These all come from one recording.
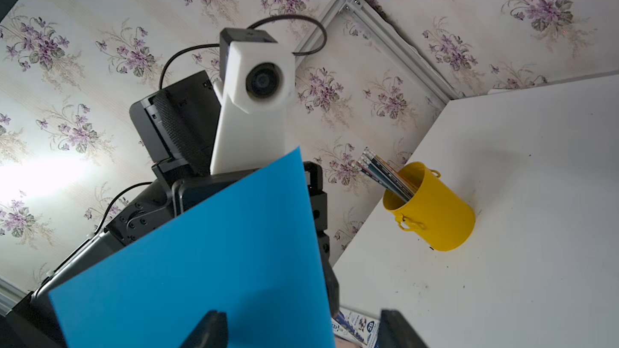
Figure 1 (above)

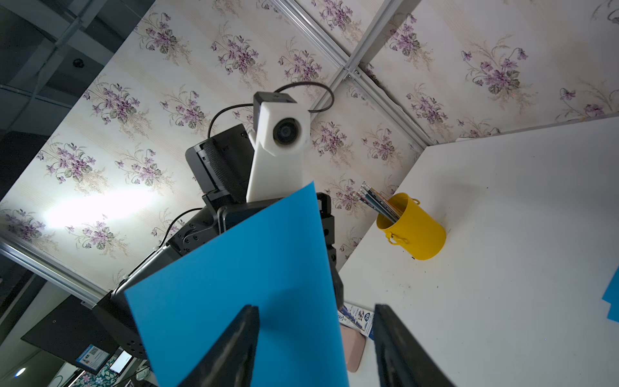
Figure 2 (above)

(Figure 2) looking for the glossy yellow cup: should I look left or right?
right
